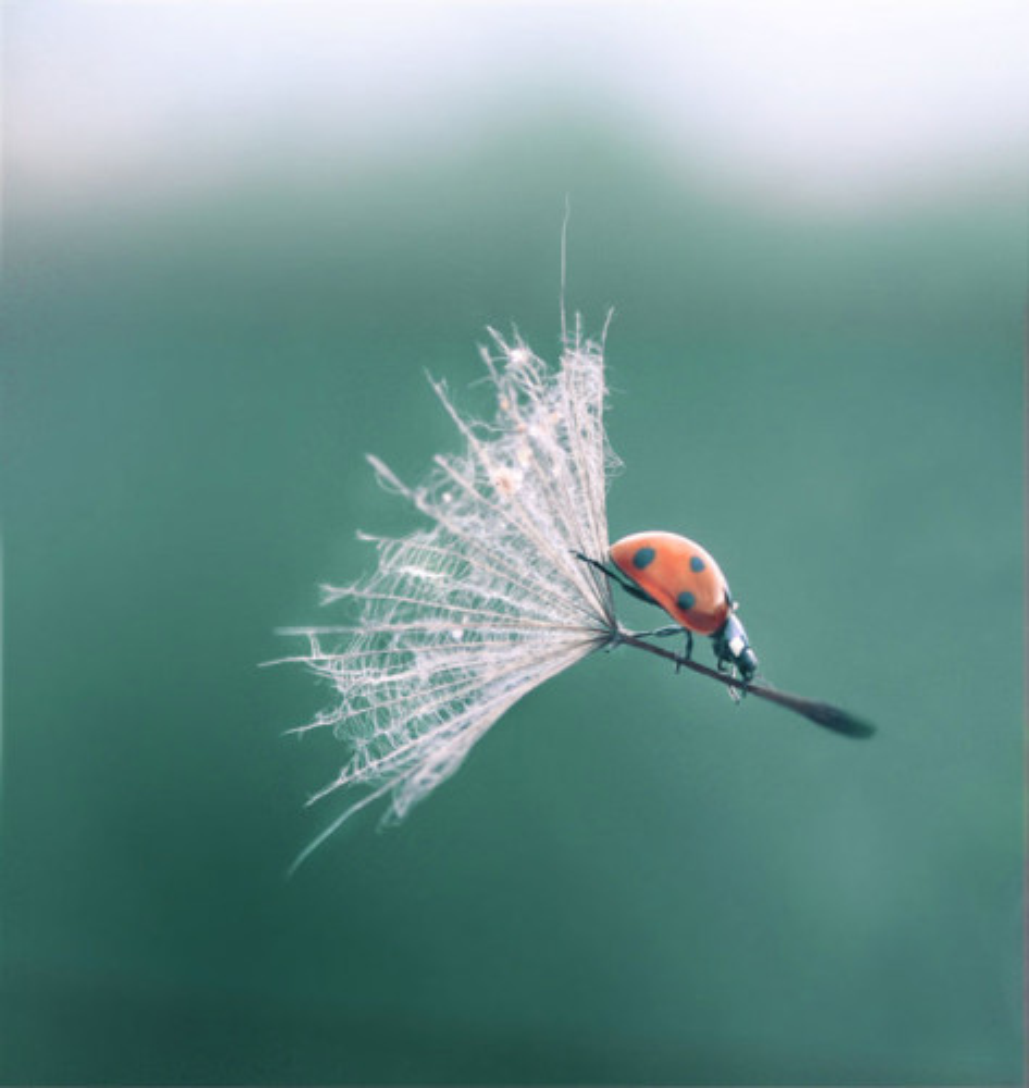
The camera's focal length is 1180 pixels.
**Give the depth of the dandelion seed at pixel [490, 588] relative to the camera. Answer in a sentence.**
The dandelion seed at pixel [490, 588] sits 6.1 cm from the camera.

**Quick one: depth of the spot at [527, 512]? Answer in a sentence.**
The camera's distance to the spot at [527, 512] comes out to 6.1 cm.

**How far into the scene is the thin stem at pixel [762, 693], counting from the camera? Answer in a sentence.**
The thin stem at pixel [762, 693] appears at a camera distance of 4.9 cm.

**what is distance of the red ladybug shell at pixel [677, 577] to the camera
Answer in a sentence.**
The estimated depth of the red ladybug shell at pixel [677, 577] from the camera is 5.9 cm.

